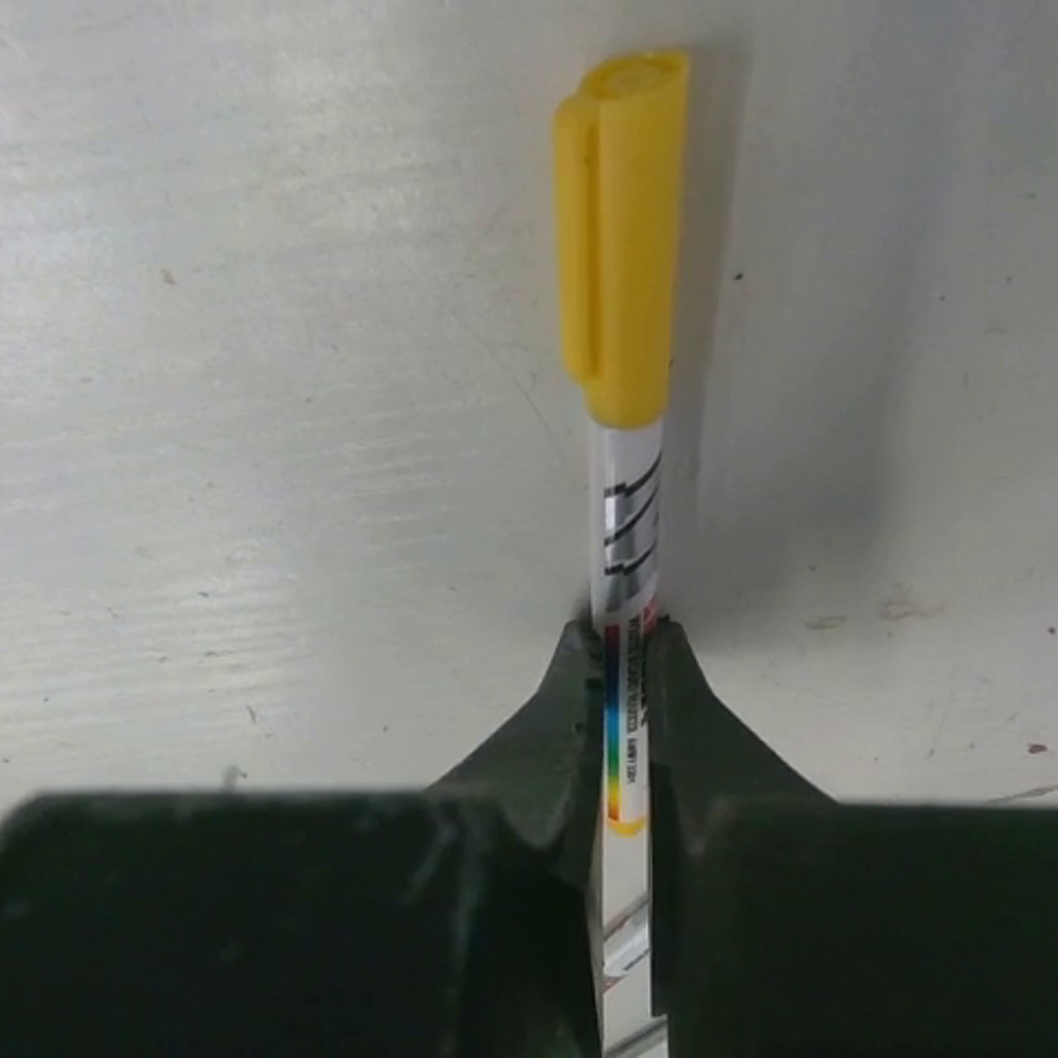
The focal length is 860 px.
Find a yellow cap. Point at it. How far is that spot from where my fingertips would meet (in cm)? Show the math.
Where the fingertips would meet: pixel (629, 637), depth ≈ 14.9 cm
Yellow cap: pixel (618, 133), depth ≈ 8.9 cm
Ahead = object depth - fingertip depth = 8.9 - 14.9 = -6.0 cm
Right of the fingertips ≈ -0.1 cm
Down from the fingertips ≈ -5.9 cm
Straight-line distance = √(ahead² + right² + down²) = √((-6.0)² + (-0.1)² + (-5.9)²) = 8.4 cm
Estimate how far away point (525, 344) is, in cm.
11.3
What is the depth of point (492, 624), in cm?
14.8
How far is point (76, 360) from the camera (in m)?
0.114
